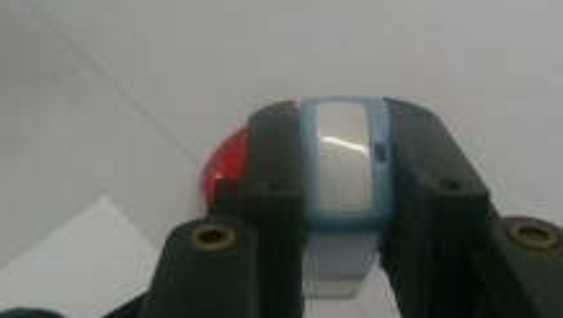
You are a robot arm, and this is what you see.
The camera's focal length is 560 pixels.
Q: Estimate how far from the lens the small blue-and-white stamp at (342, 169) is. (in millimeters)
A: 88 millimeters
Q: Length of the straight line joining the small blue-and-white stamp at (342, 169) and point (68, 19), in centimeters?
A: 30.9 centimeters
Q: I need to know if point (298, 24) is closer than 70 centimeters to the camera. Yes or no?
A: Yes
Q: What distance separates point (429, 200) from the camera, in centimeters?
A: 7.3 centimeters
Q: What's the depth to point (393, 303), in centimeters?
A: 20.4 centimeters
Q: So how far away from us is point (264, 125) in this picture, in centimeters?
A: 9.3 centimeters
